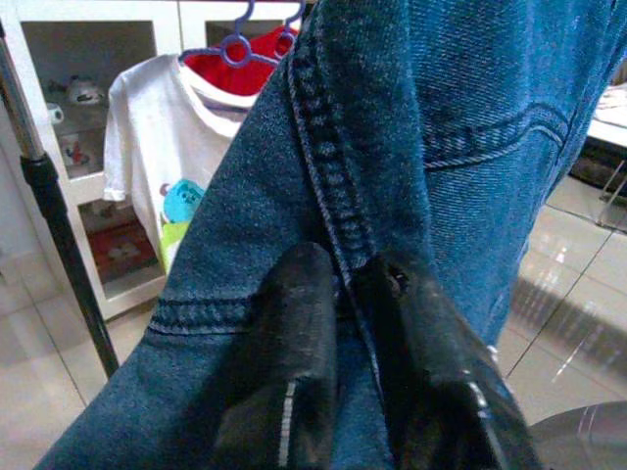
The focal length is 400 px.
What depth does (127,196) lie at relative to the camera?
673 millimetres

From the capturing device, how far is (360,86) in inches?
3.49

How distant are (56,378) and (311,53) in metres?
1.205

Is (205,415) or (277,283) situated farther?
(205,415)

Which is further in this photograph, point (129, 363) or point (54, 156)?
point (54, 156)

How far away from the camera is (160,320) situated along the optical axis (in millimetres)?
108

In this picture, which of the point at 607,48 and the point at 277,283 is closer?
the point at 277,283

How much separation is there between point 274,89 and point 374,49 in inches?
1.05

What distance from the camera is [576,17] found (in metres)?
0.120

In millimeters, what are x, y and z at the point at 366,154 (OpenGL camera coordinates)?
(12, 19, -94)

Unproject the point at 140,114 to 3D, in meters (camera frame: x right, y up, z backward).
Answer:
(-0.264, 0.183, -0.594)

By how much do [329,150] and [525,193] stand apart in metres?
0.070

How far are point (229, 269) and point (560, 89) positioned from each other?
0.121 metres

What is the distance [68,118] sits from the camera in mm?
873

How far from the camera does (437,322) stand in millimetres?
66

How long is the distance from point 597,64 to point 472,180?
0.264 feet

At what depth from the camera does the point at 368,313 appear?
93mm

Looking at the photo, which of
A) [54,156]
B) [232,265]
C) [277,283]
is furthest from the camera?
[54,156]

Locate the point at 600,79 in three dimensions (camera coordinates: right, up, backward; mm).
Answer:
(107, 58, -146)

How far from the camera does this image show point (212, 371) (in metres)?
0.104

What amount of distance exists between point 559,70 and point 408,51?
70 mm

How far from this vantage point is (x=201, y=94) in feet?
1.946

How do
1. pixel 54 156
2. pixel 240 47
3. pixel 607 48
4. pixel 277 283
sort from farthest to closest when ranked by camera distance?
1. pixel 54 156
2. pixel 240 47
3. pixel 607 48
4. pixel 277 283
